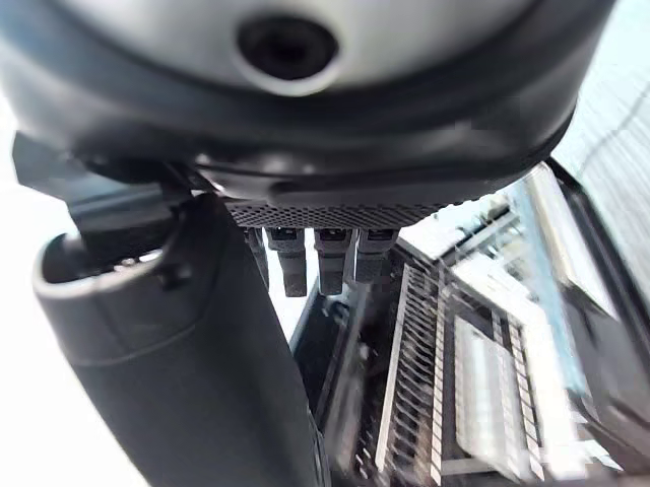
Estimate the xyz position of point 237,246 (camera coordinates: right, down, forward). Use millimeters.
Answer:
(-18, -2, 62)

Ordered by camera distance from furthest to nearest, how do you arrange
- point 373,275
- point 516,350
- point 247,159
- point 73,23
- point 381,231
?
point 516,350
point 373,275
point 381,231
point 247,159
point 73,23

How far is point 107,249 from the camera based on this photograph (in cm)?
5.6

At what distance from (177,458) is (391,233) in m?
0.10

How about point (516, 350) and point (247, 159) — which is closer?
point (247, 159)

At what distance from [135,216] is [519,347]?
72.4 cm

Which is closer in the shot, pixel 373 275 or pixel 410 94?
pixel 410 94

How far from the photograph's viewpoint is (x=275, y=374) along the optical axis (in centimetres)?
6.7

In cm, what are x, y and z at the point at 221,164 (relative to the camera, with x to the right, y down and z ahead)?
(-2.1, -1.8, 6.1)

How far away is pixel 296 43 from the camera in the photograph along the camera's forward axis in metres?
0.05

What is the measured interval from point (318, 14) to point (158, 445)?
80 mm

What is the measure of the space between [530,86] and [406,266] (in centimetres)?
64.9

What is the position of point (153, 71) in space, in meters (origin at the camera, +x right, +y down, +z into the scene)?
(-0.027, -0.029, 0.049)

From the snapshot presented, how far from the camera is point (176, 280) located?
0.164 ft

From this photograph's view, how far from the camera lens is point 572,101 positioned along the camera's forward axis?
0.192 feet

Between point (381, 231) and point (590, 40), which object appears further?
point (381, 231)

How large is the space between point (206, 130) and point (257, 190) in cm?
1.5

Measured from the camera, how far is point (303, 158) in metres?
0.06

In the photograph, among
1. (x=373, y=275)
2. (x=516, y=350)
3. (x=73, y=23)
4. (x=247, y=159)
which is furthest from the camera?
(x=516, y=350)

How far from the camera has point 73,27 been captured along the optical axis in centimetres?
4.2

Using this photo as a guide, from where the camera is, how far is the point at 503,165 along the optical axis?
64mm

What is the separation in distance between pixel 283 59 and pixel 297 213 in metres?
0.04

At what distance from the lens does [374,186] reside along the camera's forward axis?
67mm
